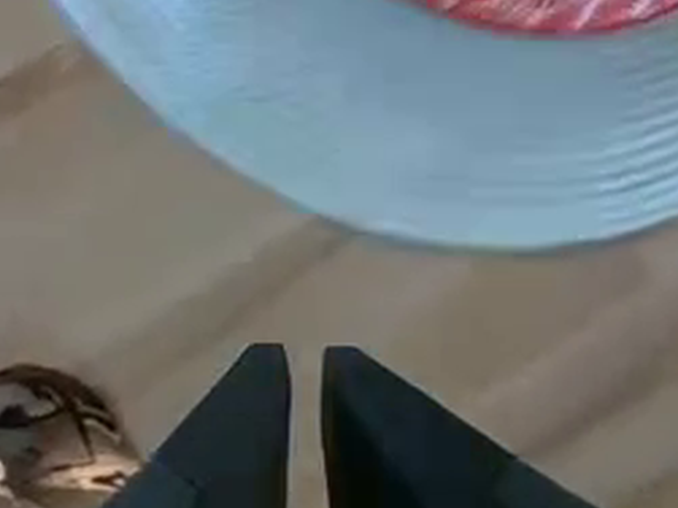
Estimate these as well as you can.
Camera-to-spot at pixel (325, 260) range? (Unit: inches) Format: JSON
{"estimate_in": 11.2}
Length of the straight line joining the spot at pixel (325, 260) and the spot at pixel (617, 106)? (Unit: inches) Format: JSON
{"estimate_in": 4.3}
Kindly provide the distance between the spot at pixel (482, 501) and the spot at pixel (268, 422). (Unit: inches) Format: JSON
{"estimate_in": 0.9}
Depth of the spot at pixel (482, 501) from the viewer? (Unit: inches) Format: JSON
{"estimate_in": 2.7}
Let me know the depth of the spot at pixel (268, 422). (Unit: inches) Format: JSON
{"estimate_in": 3.3}
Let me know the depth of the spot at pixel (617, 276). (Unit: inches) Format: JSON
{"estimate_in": 12.5}
